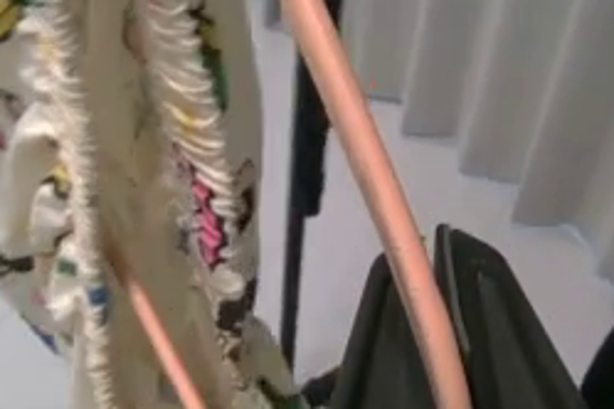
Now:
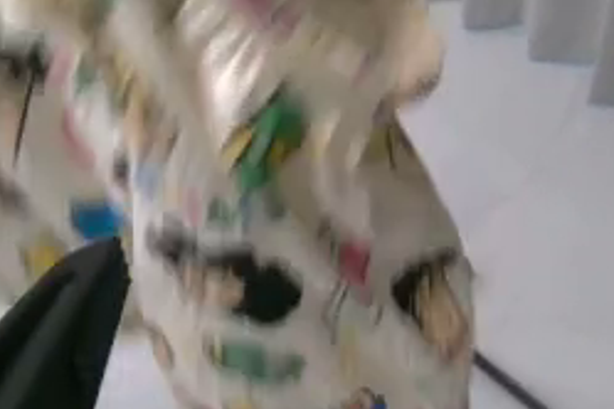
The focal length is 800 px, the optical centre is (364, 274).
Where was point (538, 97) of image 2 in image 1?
[463, 207]
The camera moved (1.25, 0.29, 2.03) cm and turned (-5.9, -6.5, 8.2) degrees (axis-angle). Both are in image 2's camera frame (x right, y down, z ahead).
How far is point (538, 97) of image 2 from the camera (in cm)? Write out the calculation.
Match in image 1: (463, 207)
Lens distortion: small
With the camera's turn undone = (463, 207) rotated by (5.9, 6.5, -8.2) degrees = (542, 100)
Parallax in x = 542 - 538 = 4 px, too small to triangulate
Estimated depth ≈ 166.7 cm
